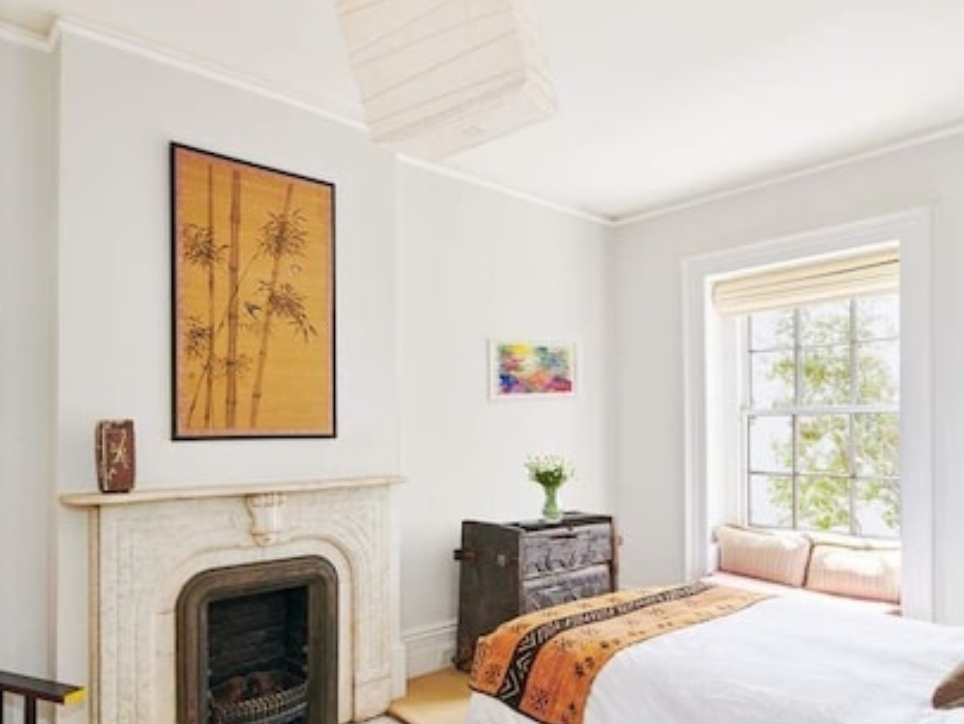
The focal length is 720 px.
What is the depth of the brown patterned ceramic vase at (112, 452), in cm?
264.8
